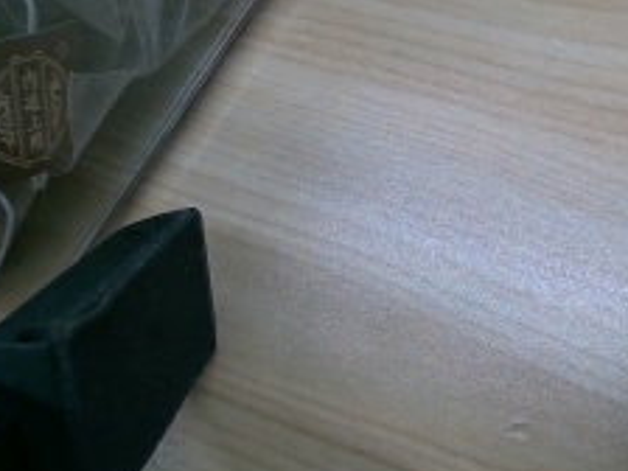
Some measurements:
> Camera distance of the spot at pixel (264,463) in mm?
around 110 mm
> What's the camera depth reading for the spot at pixel (222,127) in mm?
around 140 mm
> How much distance lies between the spot at pixel (172,68) and the spot at pixel (186,99), point to point in mm?
around 7 mm
